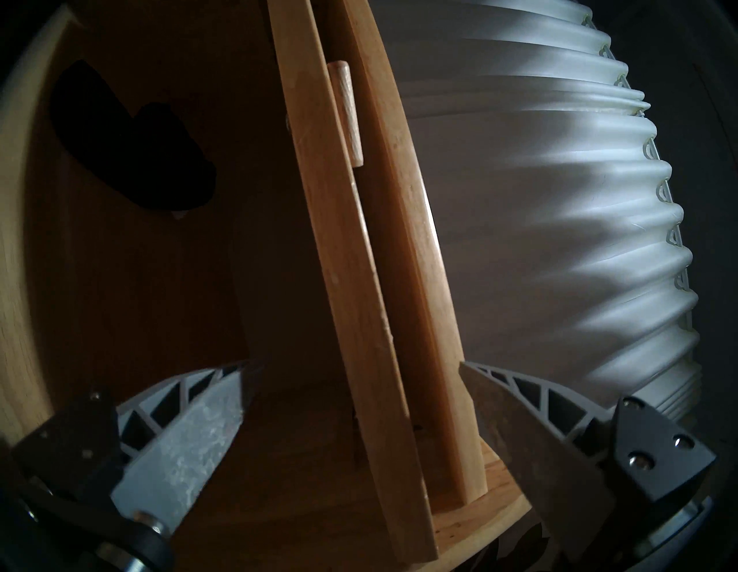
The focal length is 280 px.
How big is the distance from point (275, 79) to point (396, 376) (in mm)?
354

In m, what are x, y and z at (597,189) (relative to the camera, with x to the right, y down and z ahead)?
(1.041, -0.419, 1.101)

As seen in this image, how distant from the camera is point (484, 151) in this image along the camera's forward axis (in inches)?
40.53

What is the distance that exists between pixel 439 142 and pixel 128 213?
3.425 ft

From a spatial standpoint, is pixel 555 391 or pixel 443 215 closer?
pixel 555 391

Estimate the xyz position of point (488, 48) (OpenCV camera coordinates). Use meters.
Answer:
(0.534, -1.015, 1.032)

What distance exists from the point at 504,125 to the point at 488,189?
290 millimetres

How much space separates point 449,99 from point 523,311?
86.7 cm

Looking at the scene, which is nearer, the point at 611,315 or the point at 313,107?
the point at 313,107

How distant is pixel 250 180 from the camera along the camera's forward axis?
0.386 meters

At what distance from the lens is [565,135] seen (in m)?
1.078

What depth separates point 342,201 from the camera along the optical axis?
92 millimetres

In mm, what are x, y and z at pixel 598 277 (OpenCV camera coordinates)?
(1023, -25, 1100)

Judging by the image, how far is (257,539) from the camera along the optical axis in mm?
125

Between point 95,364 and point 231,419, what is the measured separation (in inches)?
5.34

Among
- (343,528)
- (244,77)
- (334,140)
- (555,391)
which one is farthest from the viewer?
(244,77)

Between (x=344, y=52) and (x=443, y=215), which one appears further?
(x=443, y=215)

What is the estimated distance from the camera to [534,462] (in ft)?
0.211

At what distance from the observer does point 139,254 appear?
20.7 cm

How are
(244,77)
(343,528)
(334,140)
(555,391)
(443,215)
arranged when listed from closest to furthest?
(555,391) < (334,140) < (343,528) < (244,77) < (443,215)

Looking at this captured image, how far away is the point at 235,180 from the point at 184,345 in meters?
0.248

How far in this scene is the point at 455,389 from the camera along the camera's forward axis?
0.125m

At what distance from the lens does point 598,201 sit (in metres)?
1.102
